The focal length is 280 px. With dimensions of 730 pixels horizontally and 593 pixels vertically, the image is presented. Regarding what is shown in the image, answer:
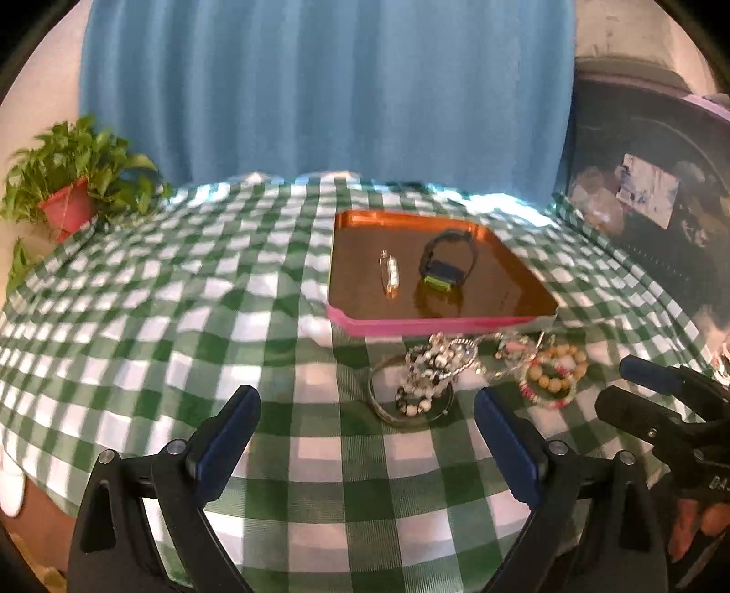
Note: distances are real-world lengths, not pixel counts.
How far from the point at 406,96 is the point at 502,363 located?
50.9 cm

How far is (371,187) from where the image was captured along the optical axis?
588 mm

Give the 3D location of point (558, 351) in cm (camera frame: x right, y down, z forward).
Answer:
(19.0, 4.3, 22.8)

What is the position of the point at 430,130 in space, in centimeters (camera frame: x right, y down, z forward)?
(13.1, -36.4, 47.8)

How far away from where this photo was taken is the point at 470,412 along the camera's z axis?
18.5 cm

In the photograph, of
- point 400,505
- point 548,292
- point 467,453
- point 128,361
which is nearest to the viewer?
point 400,505

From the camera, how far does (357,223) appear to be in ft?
1.400

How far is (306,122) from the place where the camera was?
0.483m

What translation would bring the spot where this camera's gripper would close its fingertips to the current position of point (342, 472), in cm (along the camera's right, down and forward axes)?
(-1.4, 6.4, 1.8)

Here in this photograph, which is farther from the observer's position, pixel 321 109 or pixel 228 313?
pixel 321 109

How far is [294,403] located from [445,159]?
55.1 centimetres

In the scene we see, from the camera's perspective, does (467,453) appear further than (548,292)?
No

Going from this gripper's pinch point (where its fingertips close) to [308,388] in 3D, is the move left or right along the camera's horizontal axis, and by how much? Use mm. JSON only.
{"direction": "left", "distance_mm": 42}

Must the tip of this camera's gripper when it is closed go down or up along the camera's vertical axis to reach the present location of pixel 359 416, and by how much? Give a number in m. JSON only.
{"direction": "down", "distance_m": 0.038}

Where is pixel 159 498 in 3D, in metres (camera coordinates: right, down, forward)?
(-0.048, 0.045, 0.041)

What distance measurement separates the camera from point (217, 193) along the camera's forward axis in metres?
0.536

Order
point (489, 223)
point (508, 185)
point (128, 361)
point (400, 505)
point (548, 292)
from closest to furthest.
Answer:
1. point (400, 505)
2. point (128, 361)
3. point (548, 292)
4. point (489, 223)
5. point (508, 185)

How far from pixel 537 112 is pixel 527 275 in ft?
1.497

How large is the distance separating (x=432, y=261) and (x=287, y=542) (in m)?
0.300

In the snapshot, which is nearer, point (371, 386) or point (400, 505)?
point (400, 505)

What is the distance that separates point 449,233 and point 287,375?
0.209 meters

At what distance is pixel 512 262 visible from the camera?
354 mm

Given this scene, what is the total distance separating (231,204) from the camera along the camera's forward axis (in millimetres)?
483

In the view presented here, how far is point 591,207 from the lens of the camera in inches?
19.29

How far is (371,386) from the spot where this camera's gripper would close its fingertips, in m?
0.073

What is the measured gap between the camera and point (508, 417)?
82 millimetres

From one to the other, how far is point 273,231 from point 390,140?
1.014ft
